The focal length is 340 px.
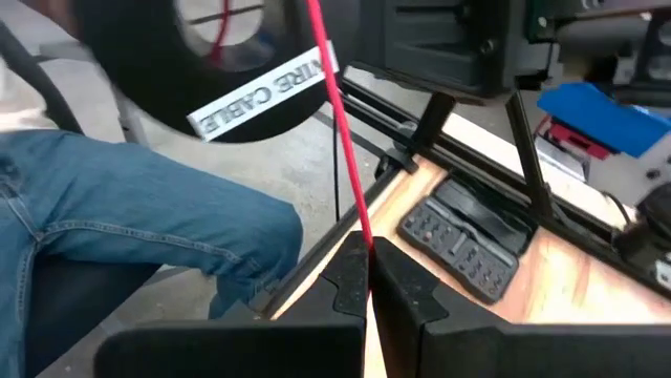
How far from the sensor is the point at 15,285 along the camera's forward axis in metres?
0.461

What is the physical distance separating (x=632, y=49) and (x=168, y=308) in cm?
115.8

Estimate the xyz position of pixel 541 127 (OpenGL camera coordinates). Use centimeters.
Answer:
(117.5, 36.3, -194.0)

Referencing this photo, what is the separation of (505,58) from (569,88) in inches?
72.83

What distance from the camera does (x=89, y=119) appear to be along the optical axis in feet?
4.807

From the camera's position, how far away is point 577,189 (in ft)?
2.041

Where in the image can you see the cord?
(344, 137)

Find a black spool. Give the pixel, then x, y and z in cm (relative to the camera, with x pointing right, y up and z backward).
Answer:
[199,72], at (-3.4, 2.9, -8.2)

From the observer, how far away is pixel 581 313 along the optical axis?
0.447 m

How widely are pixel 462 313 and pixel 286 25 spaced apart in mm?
80

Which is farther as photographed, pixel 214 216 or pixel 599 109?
pixel 599 109

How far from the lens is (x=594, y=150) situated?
1.706 meters

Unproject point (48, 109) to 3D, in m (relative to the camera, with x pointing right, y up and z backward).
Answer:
(-0.607, 0.170, -0.707)

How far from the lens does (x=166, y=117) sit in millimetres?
86

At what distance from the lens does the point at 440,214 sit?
0.483 m

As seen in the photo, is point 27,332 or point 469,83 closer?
point 469,83

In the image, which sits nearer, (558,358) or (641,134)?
(558,358)

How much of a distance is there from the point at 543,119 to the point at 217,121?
2323 mm

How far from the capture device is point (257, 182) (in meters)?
1.462
